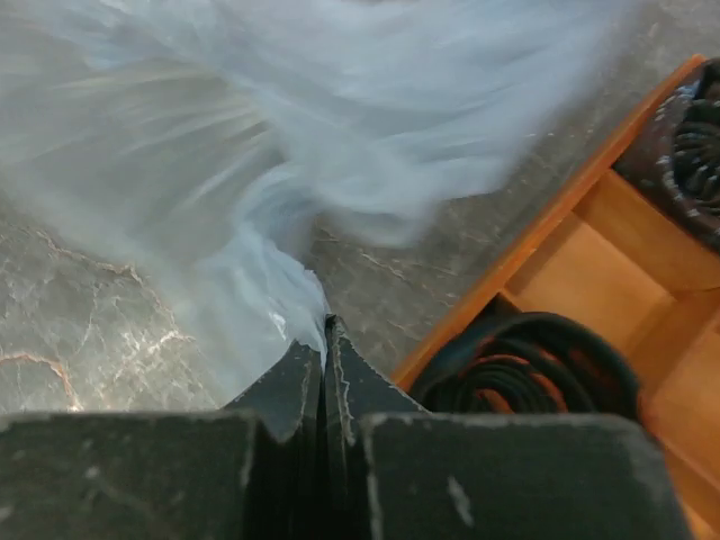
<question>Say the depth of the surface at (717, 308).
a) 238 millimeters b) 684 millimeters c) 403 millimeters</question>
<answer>a)</answer>
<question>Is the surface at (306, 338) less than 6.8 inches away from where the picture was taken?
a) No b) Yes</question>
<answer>b)</answer>
